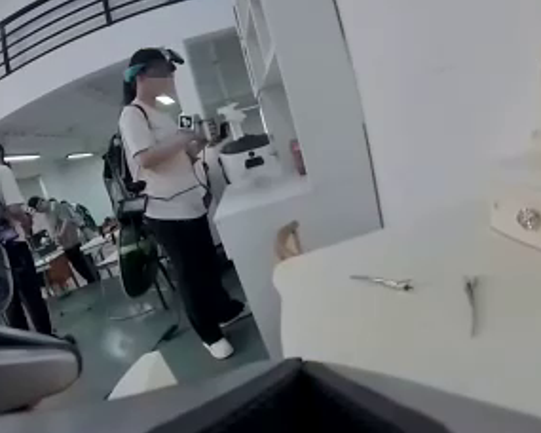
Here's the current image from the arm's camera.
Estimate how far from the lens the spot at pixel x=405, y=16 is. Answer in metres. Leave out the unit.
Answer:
0.54
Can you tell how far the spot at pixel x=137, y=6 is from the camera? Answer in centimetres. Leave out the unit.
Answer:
273
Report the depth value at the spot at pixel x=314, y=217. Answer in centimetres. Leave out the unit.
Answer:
102
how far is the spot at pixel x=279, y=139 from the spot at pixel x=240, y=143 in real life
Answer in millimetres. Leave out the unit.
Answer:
874
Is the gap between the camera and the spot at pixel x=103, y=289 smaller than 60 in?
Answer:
No.
